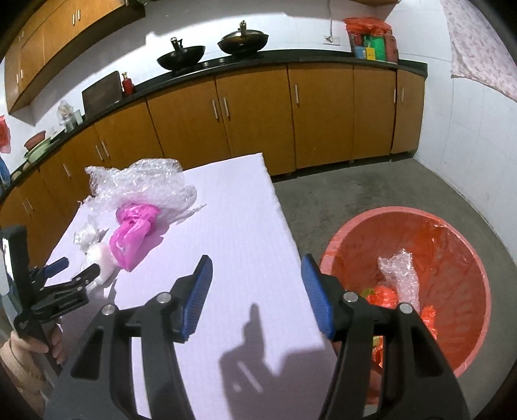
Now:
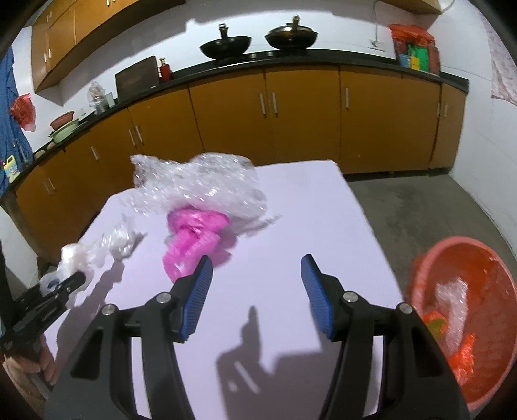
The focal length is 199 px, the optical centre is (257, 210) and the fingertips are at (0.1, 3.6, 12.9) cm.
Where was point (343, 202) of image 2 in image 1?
[258, 188]
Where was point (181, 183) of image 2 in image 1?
[121, 185]
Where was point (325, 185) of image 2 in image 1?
[248, 176]
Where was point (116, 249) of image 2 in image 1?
[87, 243]
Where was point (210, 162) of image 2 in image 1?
[143, 166]
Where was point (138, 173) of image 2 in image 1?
[92, 181]
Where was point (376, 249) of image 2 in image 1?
[283, 230]
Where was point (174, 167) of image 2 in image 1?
[116, 173]
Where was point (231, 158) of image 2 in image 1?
[160, 161]
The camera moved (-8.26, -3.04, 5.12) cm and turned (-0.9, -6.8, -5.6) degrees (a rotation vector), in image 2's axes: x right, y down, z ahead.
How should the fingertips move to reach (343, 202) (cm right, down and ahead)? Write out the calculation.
Match in image 1: (258, 188)
Lens distortion: too large to triangulate
Depth by eye ≈ 27.8 cm
Right of the camera ≈ 12.8 cm
Down from the camera ≈ -1.2 cm
From the fingertips = (right, down, depth) − fingertips = (12.8, -1.2, 27.8) − (0.1, 3.6, 12.9) = (12.7, -4.8, 14.9) cm
Between the fingers? no
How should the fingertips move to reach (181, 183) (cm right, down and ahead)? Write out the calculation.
Match in image 1: (121, 185)
Lens distortion: too large to triangulate
Depth by eye ≈ 22.2 cm
Right of the camera ≈ -9.1 cm
Down from the camera ≈ -3.2 cm
From the fingertips = (right, down, depth) − fingertips = (-9.1, -3.2, 22.2) − (0.1, 3.6, 12.9) = (-9.2, -6.8, 9.3) cm
Between the fingers? no
